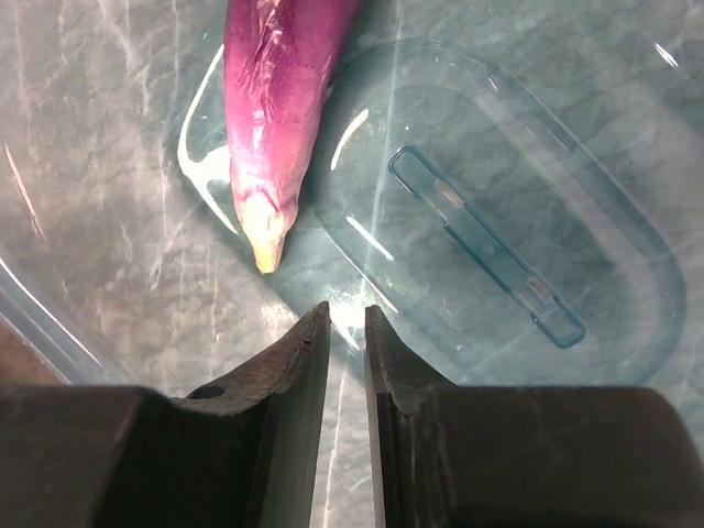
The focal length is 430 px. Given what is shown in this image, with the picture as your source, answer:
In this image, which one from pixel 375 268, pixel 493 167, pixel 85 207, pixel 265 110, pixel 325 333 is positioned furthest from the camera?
pixel 85 207

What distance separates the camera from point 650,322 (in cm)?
17.7

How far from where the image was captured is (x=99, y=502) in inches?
1.15

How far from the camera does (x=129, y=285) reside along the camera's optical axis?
23.2 centimetres

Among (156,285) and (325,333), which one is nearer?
(325,333)

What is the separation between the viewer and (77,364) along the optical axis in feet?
0.848

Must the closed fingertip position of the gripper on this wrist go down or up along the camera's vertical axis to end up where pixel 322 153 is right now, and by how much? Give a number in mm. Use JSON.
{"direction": "up", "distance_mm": 65}

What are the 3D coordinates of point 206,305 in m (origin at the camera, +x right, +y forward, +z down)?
(-0.080, 0.224, 0.023)

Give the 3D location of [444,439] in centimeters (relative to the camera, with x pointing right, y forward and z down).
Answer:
(0.6, 3.1, 1.3)

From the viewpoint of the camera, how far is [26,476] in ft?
0.099

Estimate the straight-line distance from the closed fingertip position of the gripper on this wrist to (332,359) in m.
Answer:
0.074

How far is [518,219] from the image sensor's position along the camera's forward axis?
17.7cm

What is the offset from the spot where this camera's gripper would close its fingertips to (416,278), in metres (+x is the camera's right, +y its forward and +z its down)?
(0.030, 0.045, -0.011)

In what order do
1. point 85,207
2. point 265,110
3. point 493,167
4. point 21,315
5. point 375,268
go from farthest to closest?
point 21,315
point 85,207
point 375,268
point 493,167
point 265,110

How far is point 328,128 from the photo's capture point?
0.184 m

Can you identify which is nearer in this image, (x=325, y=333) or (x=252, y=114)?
(x=325, y=333)

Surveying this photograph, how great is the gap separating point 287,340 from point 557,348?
134 mm

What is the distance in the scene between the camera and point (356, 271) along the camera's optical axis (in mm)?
200

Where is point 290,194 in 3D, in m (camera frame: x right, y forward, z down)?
(-0.027, 0.170, -0.026)

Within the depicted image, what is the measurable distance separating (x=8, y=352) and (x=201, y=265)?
160 millimetres

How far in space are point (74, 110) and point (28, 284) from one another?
110 millimetres

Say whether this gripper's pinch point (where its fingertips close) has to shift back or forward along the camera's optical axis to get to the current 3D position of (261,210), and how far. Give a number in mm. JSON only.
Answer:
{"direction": "forward", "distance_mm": 20}

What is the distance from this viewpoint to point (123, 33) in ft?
0.629

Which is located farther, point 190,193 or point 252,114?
point 190,193

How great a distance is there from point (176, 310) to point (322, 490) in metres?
0.130

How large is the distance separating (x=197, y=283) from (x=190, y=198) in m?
0.044

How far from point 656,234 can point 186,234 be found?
208mm
